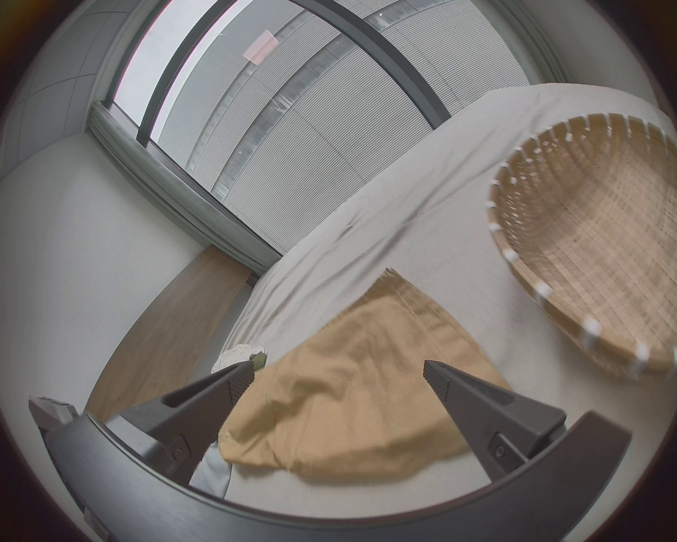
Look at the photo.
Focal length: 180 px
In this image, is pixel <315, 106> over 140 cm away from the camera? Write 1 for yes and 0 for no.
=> 0
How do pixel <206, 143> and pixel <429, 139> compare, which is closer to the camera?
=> Pixel <429, 139>
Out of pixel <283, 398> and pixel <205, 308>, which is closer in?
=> Pixel <283, 398>
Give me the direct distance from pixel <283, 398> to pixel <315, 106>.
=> Roughly 123.3 cm
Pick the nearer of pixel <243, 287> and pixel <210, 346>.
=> Pixel <210, 346>
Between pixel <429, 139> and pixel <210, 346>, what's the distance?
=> Roughly 152.8 cm
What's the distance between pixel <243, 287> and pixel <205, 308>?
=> Roughly 36.2 cm
